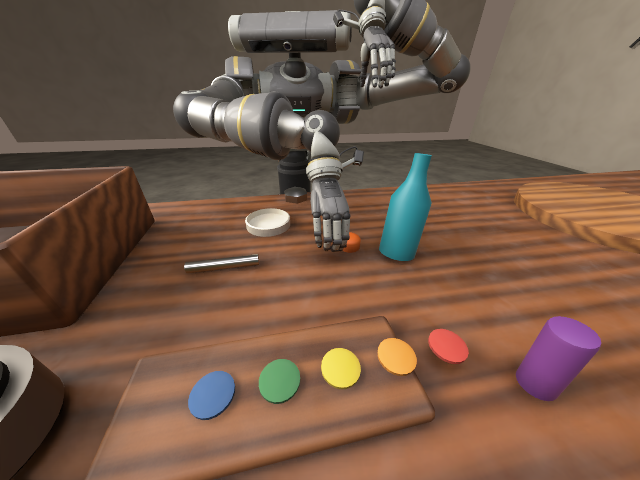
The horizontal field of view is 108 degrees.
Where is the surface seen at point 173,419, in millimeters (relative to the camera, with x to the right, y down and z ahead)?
(-133, 163, 211)

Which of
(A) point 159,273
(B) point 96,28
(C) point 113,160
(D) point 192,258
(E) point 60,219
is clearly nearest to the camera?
(E) point 60,219

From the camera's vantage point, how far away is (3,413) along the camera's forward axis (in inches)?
6.96

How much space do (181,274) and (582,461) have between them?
0.52 metres

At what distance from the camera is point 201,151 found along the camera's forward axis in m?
4.66

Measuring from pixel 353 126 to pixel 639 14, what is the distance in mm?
4684

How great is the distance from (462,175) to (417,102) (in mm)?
4006

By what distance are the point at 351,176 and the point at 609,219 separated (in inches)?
121.49

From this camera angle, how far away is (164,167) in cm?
374.1

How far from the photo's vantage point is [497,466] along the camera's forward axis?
7.90 inches

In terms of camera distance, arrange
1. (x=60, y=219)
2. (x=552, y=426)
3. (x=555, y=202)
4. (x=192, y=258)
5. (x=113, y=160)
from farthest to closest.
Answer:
(x=113, y=160) > (x=555, y=202) > (x=192, y=258) > (x=60, y=219) > (x=552, y=426)

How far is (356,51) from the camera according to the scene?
5500mm

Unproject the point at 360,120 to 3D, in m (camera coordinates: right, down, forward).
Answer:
(1.105, -3.259, 6.353)

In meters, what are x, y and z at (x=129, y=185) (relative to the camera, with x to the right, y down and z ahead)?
(-0.378, -0.108, 0.462)

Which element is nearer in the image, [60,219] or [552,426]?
[552,426]

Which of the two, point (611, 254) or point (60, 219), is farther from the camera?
point (611, 254)

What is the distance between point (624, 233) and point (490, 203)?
247 mm

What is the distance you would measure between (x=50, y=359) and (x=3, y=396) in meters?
0.11

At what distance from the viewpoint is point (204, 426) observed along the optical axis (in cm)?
20.7

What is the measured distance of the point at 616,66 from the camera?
130.45 inches

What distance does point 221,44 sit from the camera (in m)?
4.96

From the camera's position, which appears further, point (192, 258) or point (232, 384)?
point (192, 258)

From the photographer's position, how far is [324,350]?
26.8cm
